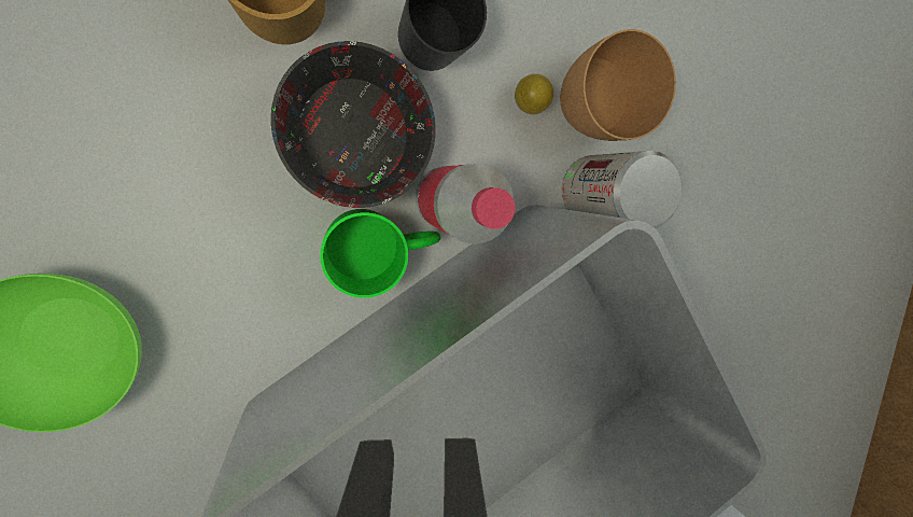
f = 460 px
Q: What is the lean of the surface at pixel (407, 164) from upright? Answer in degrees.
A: 12°.
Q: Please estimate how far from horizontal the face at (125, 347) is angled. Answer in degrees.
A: 35°.
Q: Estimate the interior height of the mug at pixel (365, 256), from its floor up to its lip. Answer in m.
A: 0.06 metres.
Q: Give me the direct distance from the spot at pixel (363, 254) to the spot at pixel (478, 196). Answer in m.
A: 0.18 metres.
